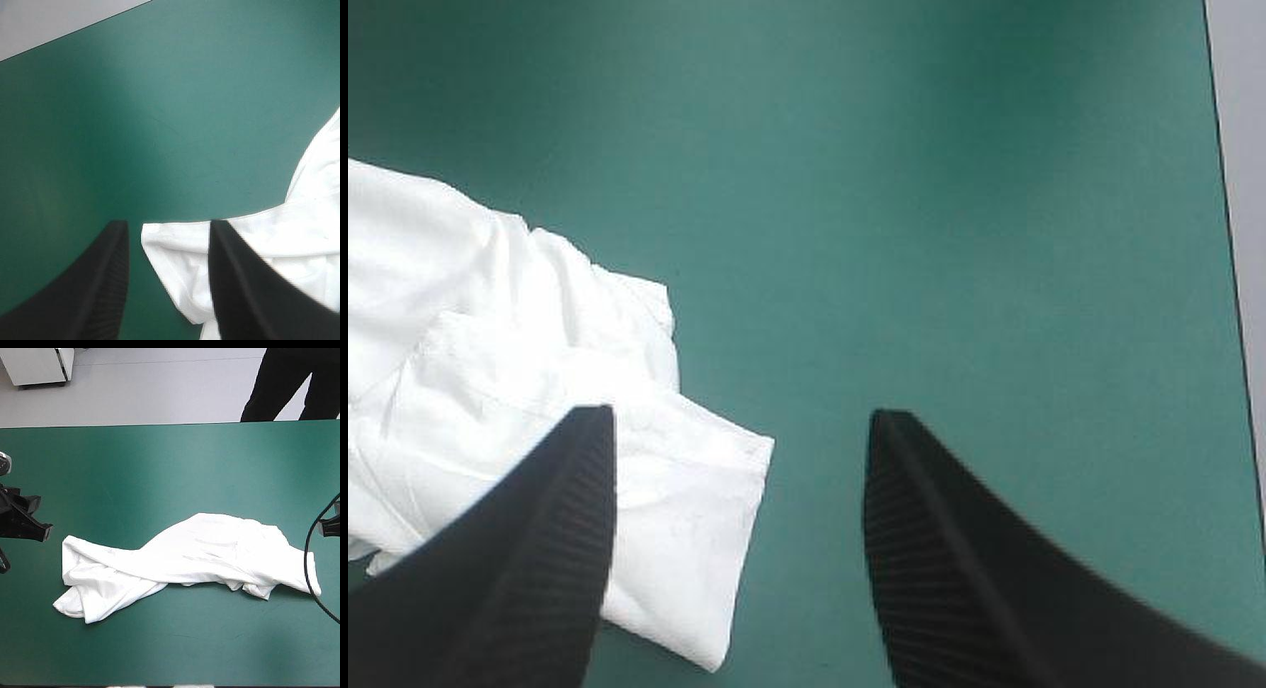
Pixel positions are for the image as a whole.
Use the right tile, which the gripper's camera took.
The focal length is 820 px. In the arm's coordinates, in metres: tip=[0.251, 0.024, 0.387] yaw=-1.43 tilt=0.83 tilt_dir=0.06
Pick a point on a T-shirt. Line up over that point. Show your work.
T-shirt: at (421, 341)
Where the gripper would land: (669, 601)
Offset right in the image ≈ -0.133 m
Offset up in the image ≈ 0.119 m
Image right, in the arm's axes = (cos(yaw), sin(yaw)) = (cos(-1.43), sin(-1.43)) = (0.140, -0.990)
Image up, in the arm's axes = (-sin(yaw), cos(yaw)) = (0.990, 0.140)
Move = offset right × image right + offset up × image up = -0.133 × (0.140, -0.990) + 0.119 × (0.990, 0.140) = (0.099, 0.148) m
Target = tip + move = (0.251, 0.024) + (0.099, 0.148) = (0.350, 0.172) m
Length of the move = √(0.099² + 0.148²) = 0.178 m
Lined up before the move (within 0.02 m)? 0.178 ≥ 0.02, so no
